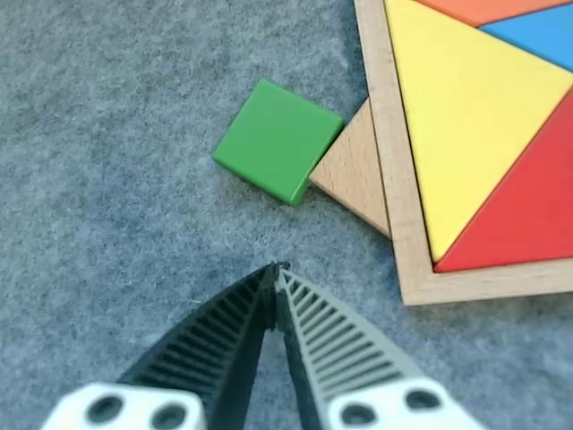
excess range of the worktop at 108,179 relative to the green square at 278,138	29mm
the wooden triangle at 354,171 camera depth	138mm
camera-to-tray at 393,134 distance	136mm
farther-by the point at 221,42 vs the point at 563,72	49mm
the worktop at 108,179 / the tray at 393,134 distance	119mm
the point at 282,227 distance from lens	151mm
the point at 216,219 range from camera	158mm
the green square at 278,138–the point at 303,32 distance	49mm
